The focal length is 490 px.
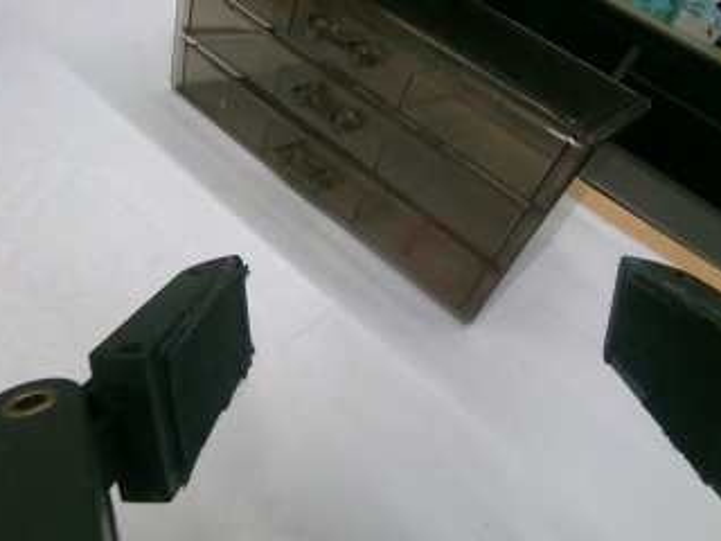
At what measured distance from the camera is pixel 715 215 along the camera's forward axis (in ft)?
4.504

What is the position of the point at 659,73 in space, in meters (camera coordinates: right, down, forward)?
(0.837, -0.553, 1.315)

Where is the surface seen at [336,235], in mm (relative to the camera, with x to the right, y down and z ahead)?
(-12, -18, 258)

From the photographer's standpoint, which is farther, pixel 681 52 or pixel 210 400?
pixel 681 52

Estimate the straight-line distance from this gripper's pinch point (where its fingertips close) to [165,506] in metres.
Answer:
0.101

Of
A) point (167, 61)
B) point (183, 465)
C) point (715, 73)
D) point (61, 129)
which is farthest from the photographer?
point (715, 73)

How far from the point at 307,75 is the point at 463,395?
0.168 metres

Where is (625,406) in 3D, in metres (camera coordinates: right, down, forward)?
(0.131, 0.067, 0.234)

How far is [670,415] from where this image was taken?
7.9cm

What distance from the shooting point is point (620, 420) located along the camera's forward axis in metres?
0.226

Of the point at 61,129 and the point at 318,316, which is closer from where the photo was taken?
the point at 318,316

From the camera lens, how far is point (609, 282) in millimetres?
312

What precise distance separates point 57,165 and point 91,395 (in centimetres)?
20.3

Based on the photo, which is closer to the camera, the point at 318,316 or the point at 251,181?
the point at 318,316

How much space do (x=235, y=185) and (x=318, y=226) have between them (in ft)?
0.161

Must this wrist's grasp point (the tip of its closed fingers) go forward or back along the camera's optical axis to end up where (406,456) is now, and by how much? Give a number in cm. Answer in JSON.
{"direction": "forward", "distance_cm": 6.8}

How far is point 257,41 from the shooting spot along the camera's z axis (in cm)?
25.4

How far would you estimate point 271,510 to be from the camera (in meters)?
0.153

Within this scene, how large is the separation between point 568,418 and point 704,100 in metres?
1.471

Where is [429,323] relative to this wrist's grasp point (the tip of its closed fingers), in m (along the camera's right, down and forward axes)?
(0.018, 0.019, 0.121)

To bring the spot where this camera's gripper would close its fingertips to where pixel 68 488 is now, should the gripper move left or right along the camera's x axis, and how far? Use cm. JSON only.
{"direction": "left", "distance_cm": 4.5}

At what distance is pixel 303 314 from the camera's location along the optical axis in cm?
21.3

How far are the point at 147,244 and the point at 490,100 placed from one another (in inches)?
6.08

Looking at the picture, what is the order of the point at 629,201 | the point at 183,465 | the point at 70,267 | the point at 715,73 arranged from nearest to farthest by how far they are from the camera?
the point at 183,465, the point at 70,267, the point at 715,73, the point at 629,201

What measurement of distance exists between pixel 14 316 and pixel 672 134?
1628 millimetres

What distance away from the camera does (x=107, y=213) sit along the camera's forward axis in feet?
0.722

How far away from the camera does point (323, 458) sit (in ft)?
0.555
